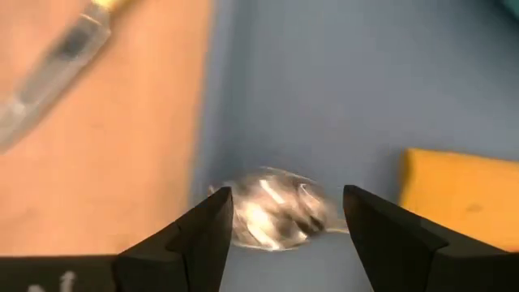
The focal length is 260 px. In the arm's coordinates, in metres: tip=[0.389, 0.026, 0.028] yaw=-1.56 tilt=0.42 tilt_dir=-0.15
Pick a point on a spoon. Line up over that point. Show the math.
Spoon: at (272, 218)
Where the gripper would land: (275, 187)
Gap right in the image ≈ -0.003 m
Gap up in the image ≈ -0.013 m
Image right, in the arm's axes = (cos(yaw), sin(yaw)) = (cos(-1.56), sin(-1.56)) = (0.011, -1.000)
Image up, in the arm's axes = (-sin(yaw), cos(yaw)) = (1.000, 0.011)
Move = gap right × image right + gap up × image up = -0.003 × (0.011, -1.000) + (-0.013) × (1.000, 0.011) = (-0.013, 0.003) m
Goal = tip + move = (0.389, 0.026) + (-0.013, 0.003) = (0.376, 0.029) m
Length of the move = √((-0.013)² + 0.003²) = 0.013 m
Lined up before moving (within 0.02 m)? 0.013 < 0.02, so yes
